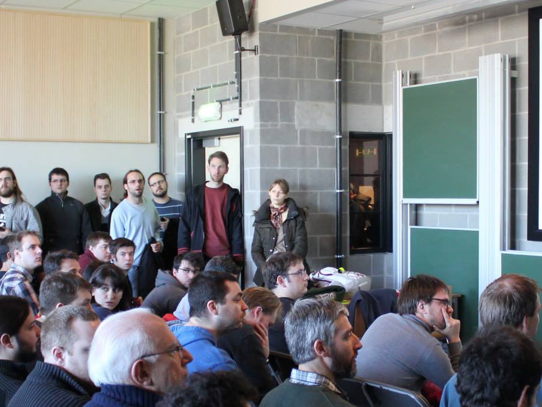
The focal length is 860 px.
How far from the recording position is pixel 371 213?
8779 mm

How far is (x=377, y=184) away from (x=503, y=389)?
6.94 metres

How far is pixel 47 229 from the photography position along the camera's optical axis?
8.70 m

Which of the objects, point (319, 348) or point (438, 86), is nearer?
point (319, 348)

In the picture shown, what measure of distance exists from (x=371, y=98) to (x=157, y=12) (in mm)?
2410

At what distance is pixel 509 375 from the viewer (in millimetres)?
1936

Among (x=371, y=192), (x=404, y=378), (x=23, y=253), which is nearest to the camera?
(x=404, y=378)

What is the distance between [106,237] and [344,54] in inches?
132

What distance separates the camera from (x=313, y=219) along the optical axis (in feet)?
27.5

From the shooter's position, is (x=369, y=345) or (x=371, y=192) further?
(x=371, y=192)

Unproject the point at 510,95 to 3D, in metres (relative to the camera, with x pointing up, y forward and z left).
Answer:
(0.88, 7.03, -1.96)

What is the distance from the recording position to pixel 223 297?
143 inches

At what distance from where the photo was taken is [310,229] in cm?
834

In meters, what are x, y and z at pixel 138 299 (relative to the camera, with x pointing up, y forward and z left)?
(-0.65, 5.84, 0.89)

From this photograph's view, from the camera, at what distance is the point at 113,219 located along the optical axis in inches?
322

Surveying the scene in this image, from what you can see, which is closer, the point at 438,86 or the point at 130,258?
the point at 130,258

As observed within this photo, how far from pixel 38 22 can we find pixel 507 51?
4.78 m

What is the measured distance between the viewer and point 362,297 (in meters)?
5.47

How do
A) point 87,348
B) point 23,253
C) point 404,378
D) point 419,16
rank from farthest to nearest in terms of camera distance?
point 419,16, point 23,253, point 404,378, point 87,348

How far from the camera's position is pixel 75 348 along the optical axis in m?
2.85

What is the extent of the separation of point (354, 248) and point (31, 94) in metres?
3.64

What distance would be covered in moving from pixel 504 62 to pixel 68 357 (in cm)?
515

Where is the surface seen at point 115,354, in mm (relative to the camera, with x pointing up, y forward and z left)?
(-421, 2410, 430)
